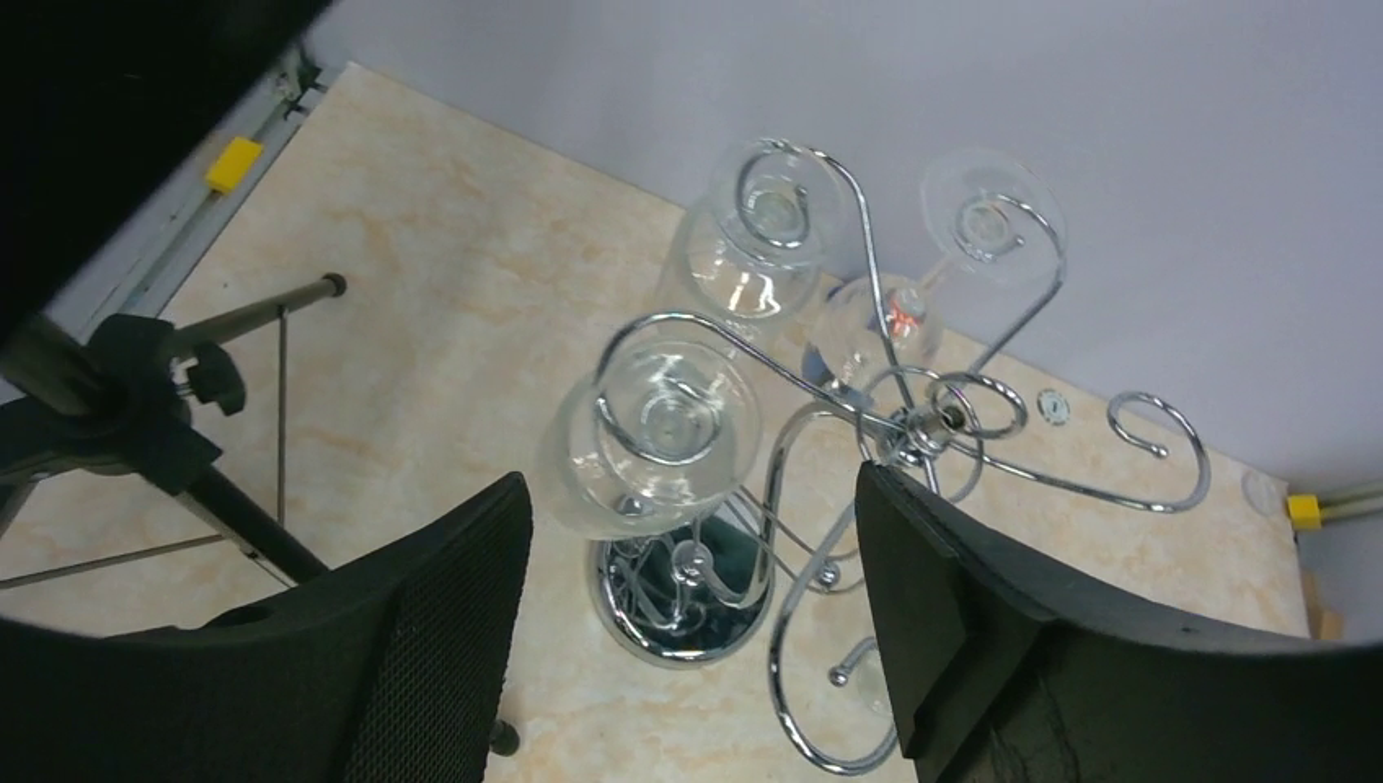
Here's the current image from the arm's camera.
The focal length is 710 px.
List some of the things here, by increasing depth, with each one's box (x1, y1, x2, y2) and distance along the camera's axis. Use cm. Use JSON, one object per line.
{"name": "black metal tripod stand", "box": [0, 274, 347, 582], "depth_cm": 22.8}
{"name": "clear glass cup", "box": [532, 339, 760, 540], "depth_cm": 23.0}
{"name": "clear glass cup", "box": [652, 140, 845, 347], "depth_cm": 27.4}
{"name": "clear glass cup", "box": [921, 148, 1067, 289], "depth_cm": 30.7}
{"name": "metal glass holder rack", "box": [590, 148, 1210, 776], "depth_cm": 51.9}

